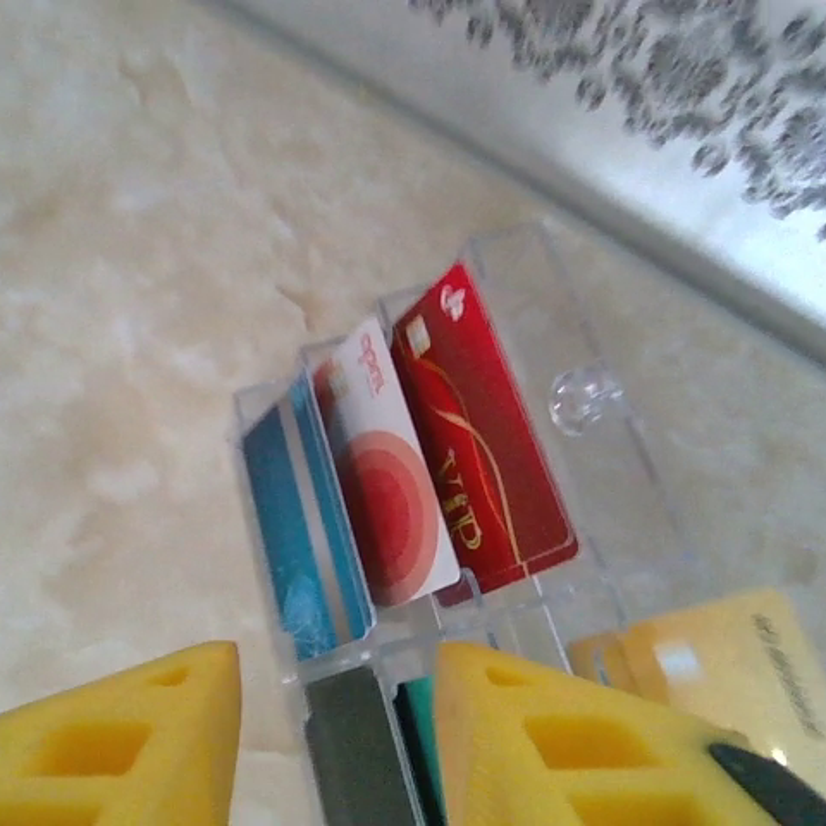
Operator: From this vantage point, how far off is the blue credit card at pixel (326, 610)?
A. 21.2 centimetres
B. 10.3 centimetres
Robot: A.
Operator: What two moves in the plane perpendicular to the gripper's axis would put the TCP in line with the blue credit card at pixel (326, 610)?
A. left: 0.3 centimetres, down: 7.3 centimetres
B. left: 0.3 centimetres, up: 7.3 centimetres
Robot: A.
